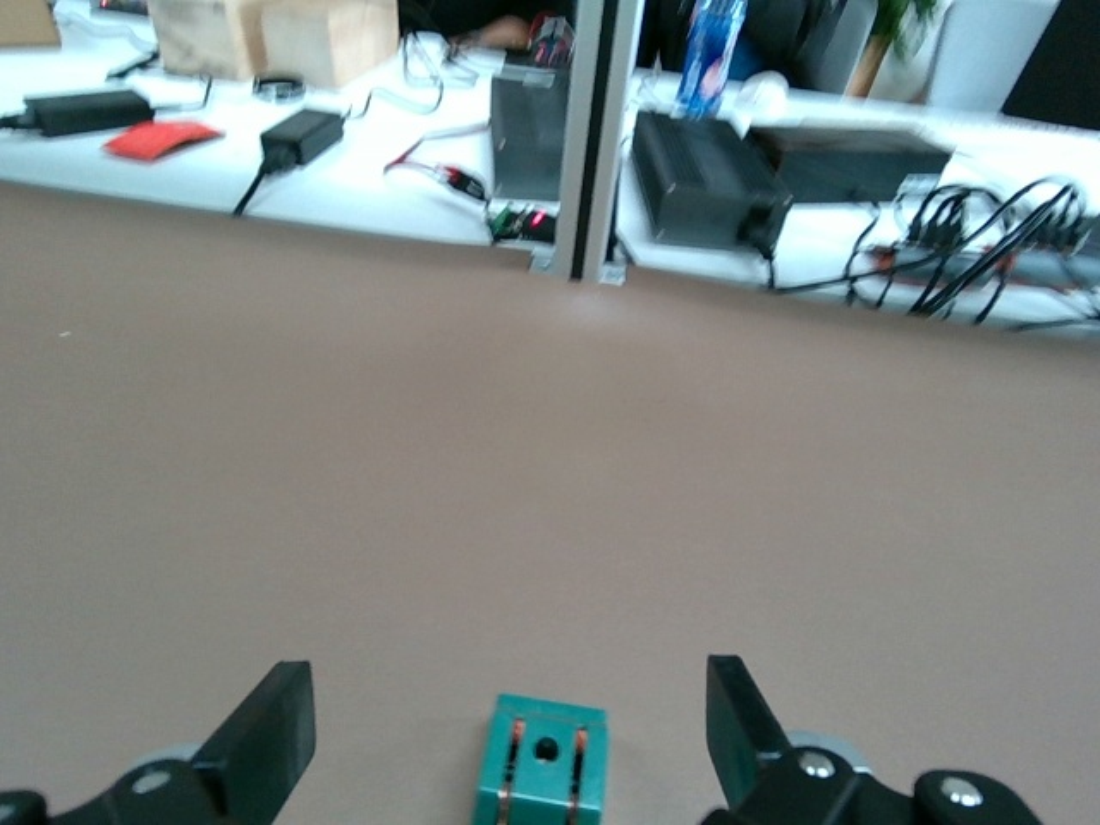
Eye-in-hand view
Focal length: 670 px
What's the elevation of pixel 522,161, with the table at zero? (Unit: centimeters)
roughly 3.8 cm
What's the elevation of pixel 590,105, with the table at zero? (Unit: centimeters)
roughly 13.5 cm
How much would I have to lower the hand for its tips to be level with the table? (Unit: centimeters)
roughly 11.8 cm
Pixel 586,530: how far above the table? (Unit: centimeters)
roughly 0.0 cm
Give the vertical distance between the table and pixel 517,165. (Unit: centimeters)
roughly 3.4 cm
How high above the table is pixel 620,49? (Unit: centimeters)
roughly 17.2 cm
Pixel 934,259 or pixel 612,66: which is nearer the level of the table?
pixel 934,259
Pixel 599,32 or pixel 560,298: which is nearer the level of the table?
pixel 560,298
